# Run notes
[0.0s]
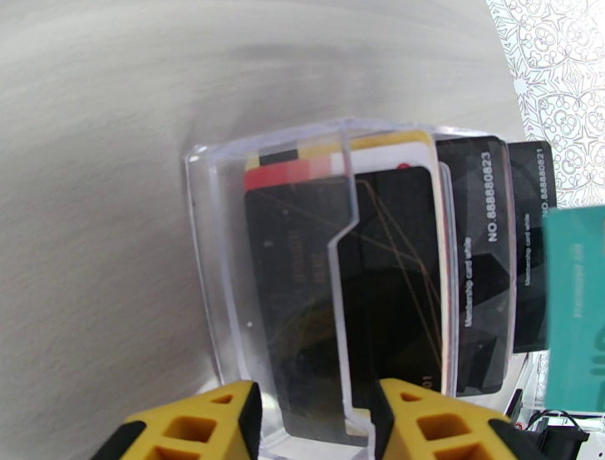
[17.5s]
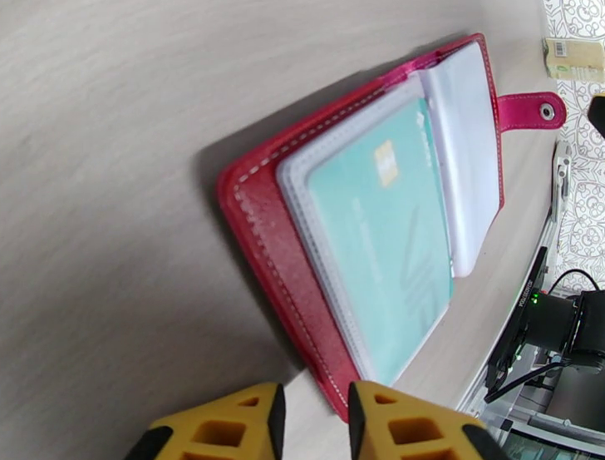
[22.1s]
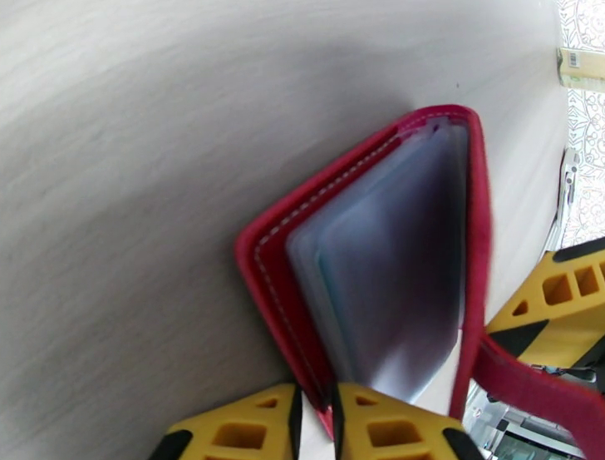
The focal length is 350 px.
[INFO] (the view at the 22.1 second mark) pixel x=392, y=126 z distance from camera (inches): 3.5
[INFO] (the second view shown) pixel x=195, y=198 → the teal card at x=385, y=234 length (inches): 2.1
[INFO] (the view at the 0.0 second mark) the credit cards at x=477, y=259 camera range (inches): 3.5
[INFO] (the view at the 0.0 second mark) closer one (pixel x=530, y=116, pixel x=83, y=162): pixel x=83, y=162
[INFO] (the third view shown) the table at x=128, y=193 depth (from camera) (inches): 2.0
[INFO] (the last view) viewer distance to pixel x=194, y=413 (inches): 2.7
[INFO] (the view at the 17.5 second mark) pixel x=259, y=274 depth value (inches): 3.0
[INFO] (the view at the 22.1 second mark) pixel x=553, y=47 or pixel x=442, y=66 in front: pixel x=442, y=66
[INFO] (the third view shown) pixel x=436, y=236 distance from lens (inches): 3.7
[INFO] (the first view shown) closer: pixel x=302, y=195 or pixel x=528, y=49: pixel x=302, y=195
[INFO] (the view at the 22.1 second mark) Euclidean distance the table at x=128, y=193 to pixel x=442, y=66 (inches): 4.4
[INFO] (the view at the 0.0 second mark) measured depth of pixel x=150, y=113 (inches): 3.4
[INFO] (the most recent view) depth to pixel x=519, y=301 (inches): 3.6
